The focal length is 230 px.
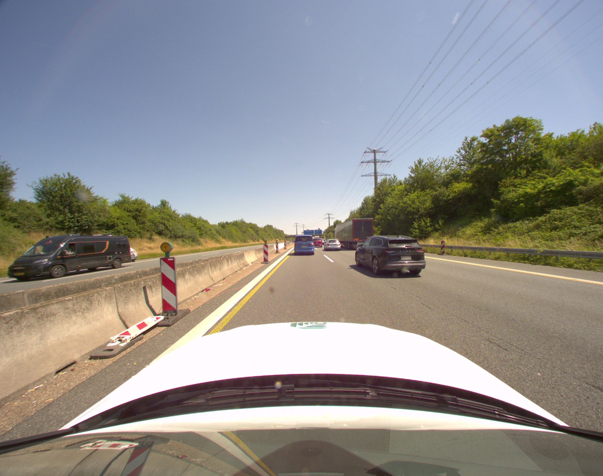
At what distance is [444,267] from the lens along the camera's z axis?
1107 centimetres

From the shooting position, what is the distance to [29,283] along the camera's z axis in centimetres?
1129

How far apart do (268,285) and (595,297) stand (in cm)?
829

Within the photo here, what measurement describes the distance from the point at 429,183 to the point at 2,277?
46.7m

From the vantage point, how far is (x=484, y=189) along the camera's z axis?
24.4 meters

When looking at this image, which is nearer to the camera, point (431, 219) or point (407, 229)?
point (431, 219)

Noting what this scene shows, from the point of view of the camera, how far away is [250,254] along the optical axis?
15401 millimetres

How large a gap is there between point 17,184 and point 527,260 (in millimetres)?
43583

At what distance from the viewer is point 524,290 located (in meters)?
6.05

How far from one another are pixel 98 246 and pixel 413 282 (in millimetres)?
20076

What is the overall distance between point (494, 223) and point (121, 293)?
87.8ft

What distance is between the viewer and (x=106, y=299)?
351 cm

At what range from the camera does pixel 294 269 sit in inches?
440

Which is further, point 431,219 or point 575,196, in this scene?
point 431,219

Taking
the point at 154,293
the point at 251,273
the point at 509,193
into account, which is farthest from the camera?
the point at 509,193

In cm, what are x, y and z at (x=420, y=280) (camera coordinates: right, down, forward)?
(401, 150, 787)

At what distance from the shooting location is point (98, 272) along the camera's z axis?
1538 centimetres

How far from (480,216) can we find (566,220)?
1114cm

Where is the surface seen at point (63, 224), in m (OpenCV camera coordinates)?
(-28.01, -1.38, 26.10)

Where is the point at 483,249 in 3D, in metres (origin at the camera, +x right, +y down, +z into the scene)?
(12.60, 0.90, 16.01)

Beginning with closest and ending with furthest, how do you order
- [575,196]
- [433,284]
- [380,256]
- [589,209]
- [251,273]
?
[433,284] < [380,256] < [251,273] < [589,209] < [575,196]

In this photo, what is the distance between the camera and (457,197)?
94.0 feet
